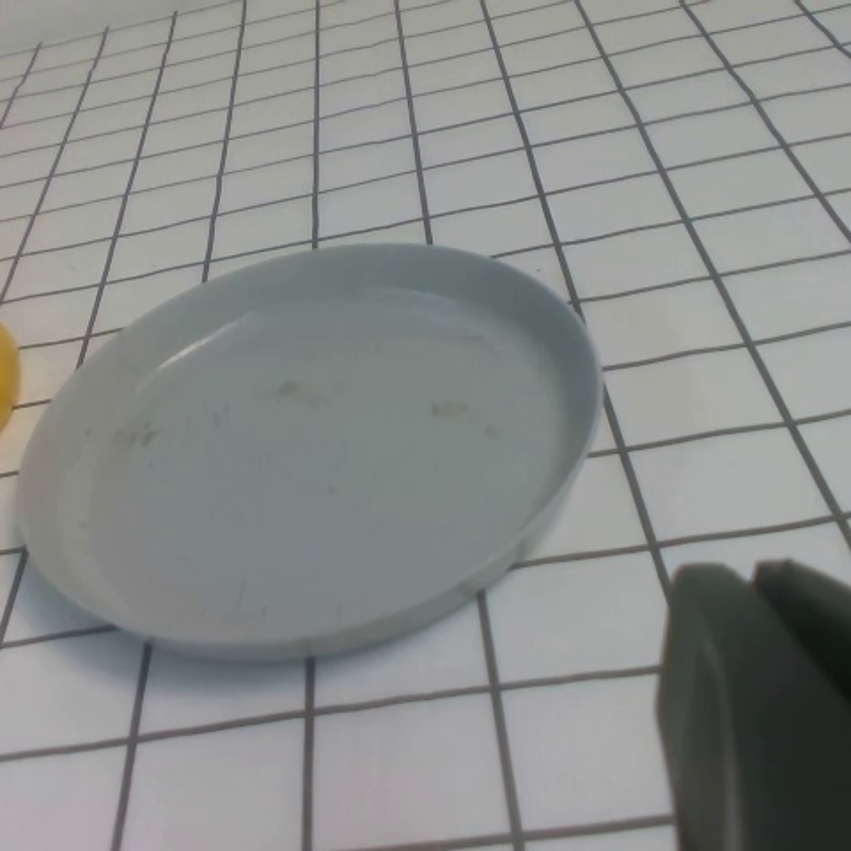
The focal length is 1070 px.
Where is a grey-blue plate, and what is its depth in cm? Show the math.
Position in the image: (330, 438)
Edges: (28, 549), (597, 359)
Size in pixels = √((597 − 28)² + (549 − 359)²) = 600 px
True size ≈ 18.6 cm
Depth = focal length × true size ÷ size in pixels = 1070 × 18.6 ÷ 600 = 33.2 cm
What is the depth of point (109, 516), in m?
0.358
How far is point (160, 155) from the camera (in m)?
0.564
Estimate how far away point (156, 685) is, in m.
0.303
